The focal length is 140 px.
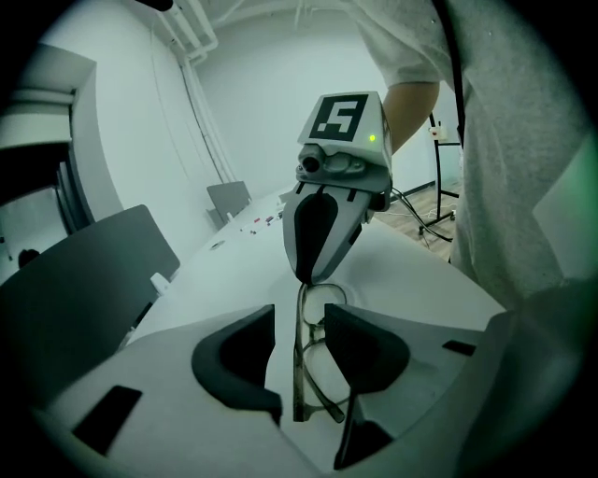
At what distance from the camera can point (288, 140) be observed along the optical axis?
1.421 metres

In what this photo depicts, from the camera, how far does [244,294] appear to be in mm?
218

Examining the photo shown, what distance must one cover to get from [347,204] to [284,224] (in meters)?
0.074

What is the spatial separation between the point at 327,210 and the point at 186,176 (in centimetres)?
100.3

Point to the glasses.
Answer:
(313, 351)

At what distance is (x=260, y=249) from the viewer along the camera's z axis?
35.0 cm

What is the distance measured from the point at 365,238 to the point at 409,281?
117 millimetres

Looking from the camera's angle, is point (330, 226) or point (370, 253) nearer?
point (330, 226)

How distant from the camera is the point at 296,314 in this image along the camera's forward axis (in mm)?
158

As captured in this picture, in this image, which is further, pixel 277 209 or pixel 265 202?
pixel 265 202

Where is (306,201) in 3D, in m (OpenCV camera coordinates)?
(0.008, -0.042, 0.157)

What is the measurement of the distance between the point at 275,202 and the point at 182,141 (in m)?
0.847

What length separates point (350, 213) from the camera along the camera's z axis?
130mm

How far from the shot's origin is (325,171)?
0.455 ft

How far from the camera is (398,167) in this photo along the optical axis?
1871mm

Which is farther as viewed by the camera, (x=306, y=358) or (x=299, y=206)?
(x=299, y=206)

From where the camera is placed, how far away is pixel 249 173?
1490 mm

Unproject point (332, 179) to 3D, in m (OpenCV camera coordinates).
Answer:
(0.035, -0.063, 0.144)
